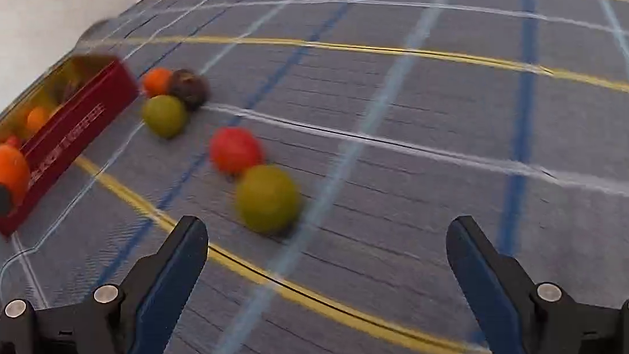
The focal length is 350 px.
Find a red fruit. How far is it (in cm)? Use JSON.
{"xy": [236, 150], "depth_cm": 21.6}
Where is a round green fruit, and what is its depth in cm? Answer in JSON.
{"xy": [267, 198], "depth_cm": 17.3}
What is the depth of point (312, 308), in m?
0.152
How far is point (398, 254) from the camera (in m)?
0.164
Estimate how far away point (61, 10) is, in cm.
140.6
